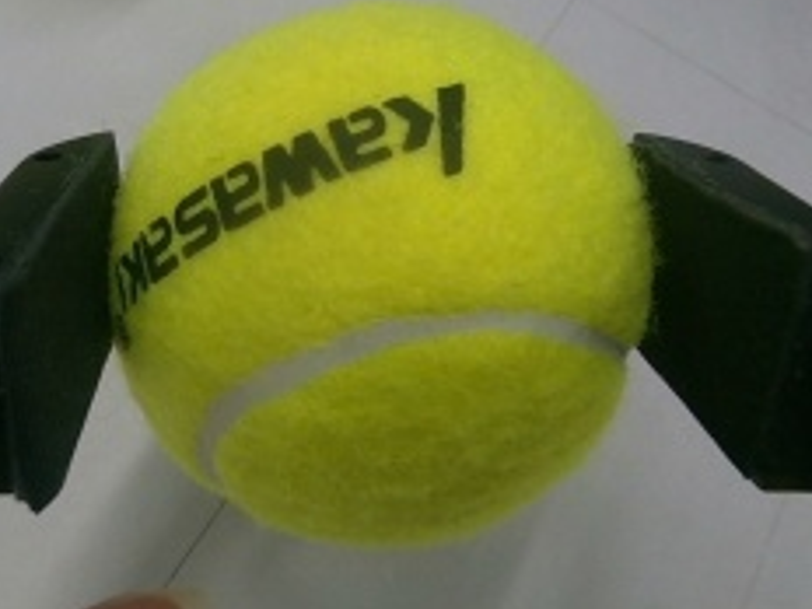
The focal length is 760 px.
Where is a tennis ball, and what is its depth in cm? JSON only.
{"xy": [379, 236], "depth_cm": 7.8}
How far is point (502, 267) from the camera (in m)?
0.079
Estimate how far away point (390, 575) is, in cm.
13.7
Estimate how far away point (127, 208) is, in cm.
9.8
